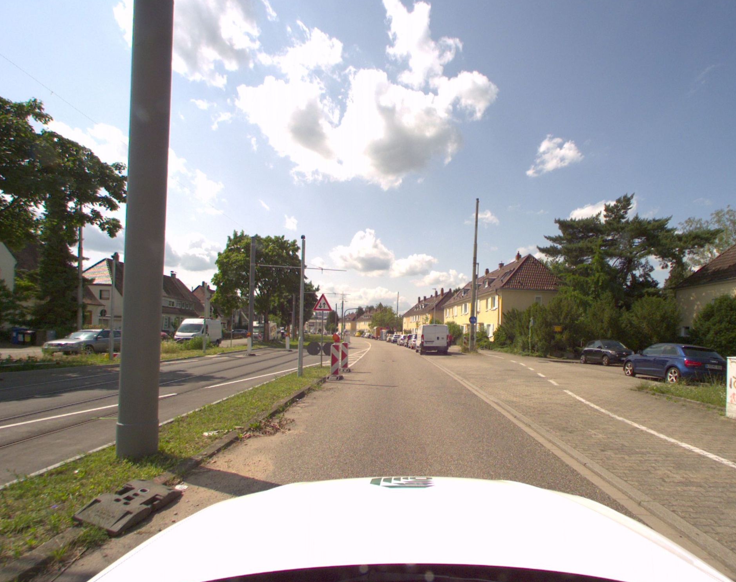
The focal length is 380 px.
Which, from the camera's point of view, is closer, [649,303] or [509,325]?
[649,303]

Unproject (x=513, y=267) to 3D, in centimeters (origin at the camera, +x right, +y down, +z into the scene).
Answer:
(1622, -249, 4169)

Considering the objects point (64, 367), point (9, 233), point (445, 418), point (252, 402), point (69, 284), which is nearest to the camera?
point (445, 418)

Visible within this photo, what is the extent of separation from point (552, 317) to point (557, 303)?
1222mm

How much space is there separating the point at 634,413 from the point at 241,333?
70.7 metres

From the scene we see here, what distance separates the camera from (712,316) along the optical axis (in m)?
25.0

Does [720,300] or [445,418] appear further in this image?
[720,300]

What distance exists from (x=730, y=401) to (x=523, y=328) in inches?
1012

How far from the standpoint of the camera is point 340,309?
43.5 feet

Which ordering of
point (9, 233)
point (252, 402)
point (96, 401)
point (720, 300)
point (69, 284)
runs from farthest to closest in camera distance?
point (69, 284) → point (720, 300) → point (9, 233) → point (96, 401) → point (252, 402)

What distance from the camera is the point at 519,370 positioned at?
1582cm

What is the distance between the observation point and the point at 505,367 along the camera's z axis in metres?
17.0

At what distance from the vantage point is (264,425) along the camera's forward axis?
624 cm

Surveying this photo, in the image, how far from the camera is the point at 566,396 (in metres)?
8.81

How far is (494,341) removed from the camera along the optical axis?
112 ft

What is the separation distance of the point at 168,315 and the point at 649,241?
55.9 m

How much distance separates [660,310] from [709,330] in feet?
11.1

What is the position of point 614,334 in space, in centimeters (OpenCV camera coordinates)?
(1781, 308, 2598)

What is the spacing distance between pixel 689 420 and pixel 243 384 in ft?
36.4

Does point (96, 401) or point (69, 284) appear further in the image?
point (69, 284)

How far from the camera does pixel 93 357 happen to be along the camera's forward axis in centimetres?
1889

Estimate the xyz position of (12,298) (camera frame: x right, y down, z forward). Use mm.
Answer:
(-25213, 680, 29274)

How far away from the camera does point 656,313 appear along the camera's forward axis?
26.0 metres
